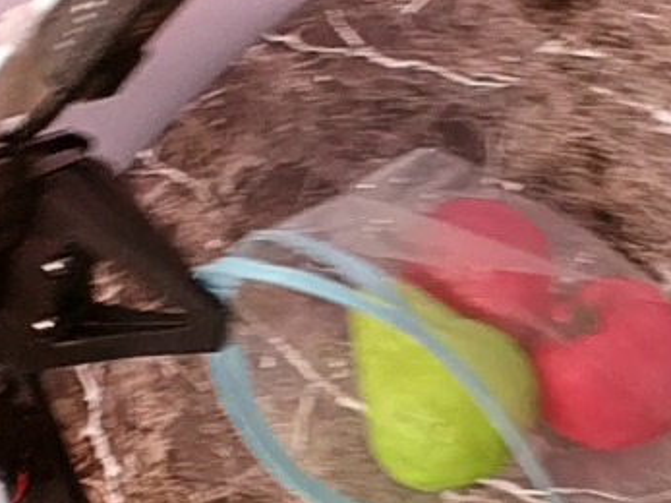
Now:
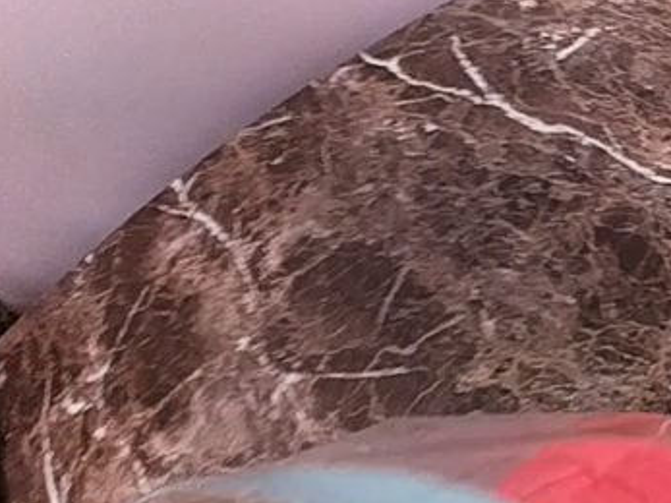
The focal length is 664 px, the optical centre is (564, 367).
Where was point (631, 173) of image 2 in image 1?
[454, 83]
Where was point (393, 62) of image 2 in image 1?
[288, 37]
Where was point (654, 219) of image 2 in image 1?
[469, 110]
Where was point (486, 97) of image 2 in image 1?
[355, 51]
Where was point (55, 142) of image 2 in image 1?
hidden
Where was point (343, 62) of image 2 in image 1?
[251, 43]
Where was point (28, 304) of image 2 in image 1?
hidden
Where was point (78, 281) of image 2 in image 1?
hidden
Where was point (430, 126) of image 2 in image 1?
[318, 78]
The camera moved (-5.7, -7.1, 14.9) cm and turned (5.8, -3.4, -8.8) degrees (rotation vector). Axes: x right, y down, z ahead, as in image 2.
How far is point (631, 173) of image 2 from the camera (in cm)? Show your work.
Match in image 1: (454, 83)
Lens distortion: too large to triangulate
Depth by eye ≈ 31.6 cm
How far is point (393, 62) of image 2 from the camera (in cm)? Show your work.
Match in image 1: (288, 37)
Lens distortion: too large to triangulate
Depth by eye ≈ 40.7 cm
